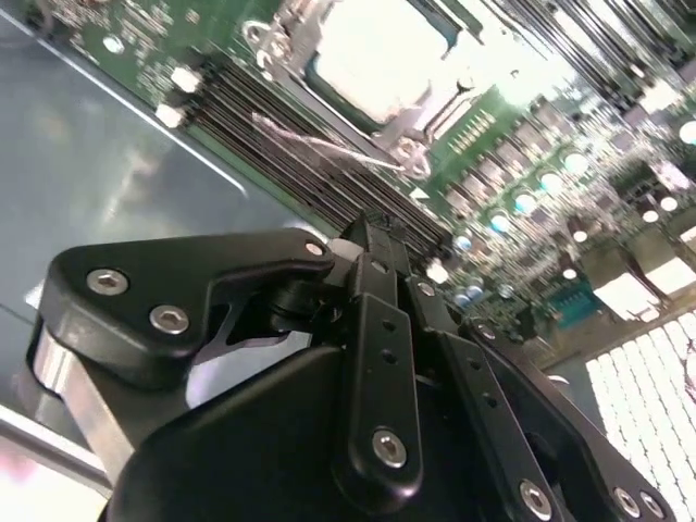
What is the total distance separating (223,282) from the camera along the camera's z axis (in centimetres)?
8.5

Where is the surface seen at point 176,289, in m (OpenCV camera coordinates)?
(-0.030, 0.005, 0.076)

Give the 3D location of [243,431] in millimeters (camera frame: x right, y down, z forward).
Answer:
(-15, 25, 62)

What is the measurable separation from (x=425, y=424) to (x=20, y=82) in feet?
0.682

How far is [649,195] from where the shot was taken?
182 mm

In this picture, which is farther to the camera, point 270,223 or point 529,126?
point 270,223

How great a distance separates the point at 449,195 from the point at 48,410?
172 mm

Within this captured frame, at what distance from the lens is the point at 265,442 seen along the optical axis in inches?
2.45

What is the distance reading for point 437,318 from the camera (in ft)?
0.370

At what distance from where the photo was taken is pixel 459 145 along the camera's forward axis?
0.193m

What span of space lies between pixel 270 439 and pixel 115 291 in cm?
3.4

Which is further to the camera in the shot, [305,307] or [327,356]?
[305,307]

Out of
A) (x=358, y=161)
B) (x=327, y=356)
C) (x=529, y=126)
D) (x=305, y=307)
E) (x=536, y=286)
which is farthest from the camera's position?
(x=536, y=286)

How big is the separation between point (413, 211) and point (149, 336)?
166 mm

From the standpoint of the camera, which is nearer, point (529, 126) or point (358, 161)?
point (529, 126)

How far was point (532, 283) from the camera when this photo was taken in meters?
0.229

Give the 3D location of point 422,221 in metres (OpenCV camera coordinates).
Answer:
(0.038, -0.019, 0.216)

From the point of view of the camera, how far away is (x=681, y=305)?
0.181 metres

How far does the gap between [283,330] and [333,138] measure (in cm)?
12.2

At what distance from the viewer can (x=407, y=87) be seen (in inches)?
6.95

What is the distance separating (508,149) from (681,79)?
0.061 m

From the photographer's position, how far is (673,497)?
0.475 ft

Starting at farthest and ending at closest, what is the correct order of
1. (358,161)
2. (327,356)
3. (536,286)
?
(536,286) > (358,161) > (327,356)
